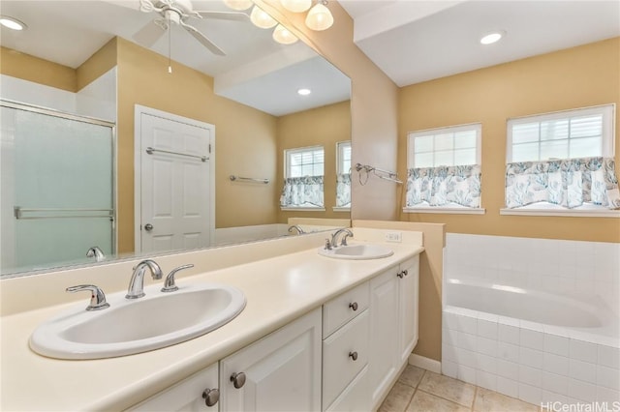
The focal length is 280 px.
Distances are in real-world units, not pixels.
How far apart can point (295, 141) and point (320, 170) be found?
12.4 inches

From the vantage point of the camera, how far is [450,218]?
2906 mm

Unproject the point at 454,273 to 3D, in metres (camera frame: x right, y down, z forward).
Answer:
(1.45, 0.67, 2.77)

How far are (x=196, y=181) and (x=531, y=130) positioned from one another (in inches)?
116

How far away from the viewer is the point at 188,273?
1.12 m

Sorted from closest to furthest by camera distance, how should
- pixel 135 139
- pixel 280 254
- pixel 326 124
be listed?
pixel 135 139
pixel 280 254
pixel 326 124

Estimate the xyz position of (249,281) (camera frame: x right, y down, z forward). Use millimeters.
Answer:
(-240, 301, 1094)

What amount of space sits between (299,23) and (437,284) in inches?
78.9

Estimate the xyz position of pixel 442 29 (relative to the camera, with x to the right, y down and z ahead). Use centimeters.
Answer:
(104, -139, 217)

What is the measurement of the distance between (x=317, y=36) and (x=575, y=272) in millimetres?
2784

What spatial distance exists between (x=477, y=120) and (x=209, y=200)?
275cm

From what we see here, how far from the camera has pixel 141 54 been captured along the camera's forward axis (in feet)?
3.39

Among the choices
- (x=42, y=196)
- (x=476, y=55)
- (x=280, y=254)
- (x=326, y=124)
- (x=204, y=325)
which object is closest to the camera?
(x=204, y=325)

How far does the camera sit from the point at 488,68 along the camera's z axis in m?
2.73

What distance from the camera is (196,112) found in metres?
1.21

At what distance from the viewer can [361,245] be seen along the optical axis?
6.55 feet

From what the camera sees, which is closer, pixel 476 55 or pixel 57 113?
pixel 57 113

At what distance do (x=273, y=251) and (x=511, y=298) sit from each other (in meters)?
2.22

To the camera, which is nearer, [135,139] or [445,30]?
[135,139]

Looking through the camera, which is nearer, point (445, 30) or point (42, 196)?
point (42, 196)

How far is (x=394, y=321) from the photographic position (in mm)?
1569

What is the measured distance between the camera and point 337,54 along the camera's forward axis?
216cm

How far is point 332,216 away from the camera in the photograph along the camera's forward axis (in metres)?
2.11
